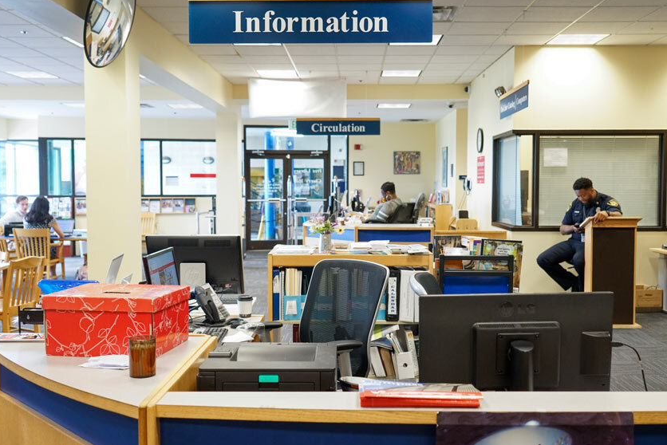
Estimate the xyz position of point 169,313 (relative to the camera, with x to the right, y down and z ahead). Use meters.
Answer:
(-0.55, 0.31, 2.03)

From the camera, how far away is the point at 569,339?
5.73 feet

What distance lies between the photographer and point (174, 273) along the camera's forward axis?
356 centimetres

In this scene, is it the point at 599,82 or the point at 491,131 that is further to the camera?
the point at 491,131

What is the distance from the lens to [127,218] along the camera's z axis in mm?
5579

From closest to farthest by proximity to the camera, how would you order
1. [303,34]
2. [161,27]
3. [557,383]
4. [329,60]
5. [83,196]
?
[557,383]
[303,34]
[161,27]
[329,60]
[83,196]

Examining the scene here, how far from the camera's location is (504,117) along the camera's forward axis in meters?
7.16

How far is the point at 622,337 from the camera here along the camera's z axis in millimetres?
5735

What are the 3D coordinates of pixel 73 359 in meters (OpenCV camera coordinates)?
(-0.84, 0.44, 1.94)

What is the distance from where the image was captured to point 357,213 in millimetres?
10547

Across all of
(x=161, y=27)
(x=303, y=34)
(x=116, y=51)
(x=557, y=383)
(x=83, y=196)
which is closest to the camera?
(x=557, y=383)

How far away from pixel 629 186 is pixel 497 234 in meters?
1.73

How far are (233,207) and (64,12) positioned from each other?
6.79 meters

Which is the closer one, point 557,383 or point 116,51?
point 557,383

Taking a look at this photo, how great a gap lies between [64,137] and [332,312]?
12.5 m

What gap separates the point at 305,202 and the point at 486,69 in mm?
5850

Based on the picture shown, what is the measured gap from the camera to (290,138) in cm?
1367

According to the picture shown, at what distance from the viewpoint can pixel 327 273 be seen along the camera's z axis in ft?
10.8

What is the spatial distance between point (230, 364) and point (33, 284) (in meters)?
4.49

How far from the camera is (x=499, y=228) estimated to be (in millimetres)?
8208

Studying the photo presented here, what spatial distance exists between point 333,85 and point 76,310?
770 centimetres

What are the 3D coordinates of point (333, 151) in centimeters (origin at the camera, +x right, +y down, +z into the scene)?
(0, -166, 1395)
